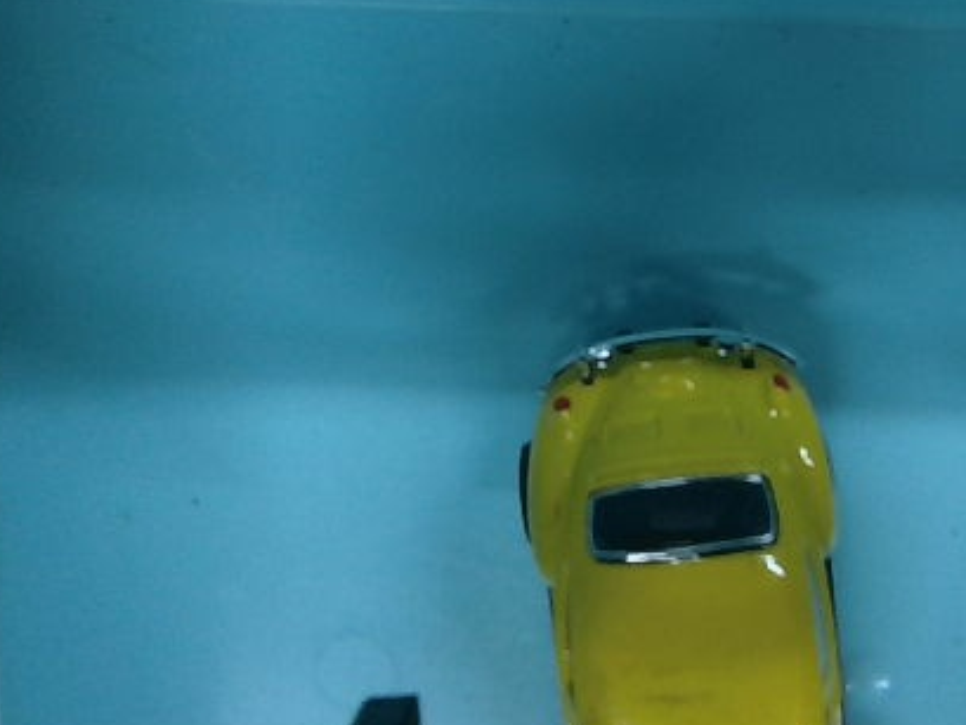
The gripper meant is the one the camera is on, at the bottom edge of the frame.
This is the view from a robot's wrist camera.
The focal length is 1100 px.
(1) vertical gripper-frame offset to the car at x=674, y=466?
A. 1.5 inches down B. 1.5 inches up
Solution: B
(2) left/right distance from the fingertips to the car at x=674, y=466
Solution: 0.3 inches left
(3) Distance of the car at x=674, y=466 from the lens?
A. 2.9 inches B. 6.2 inches
Solution: B
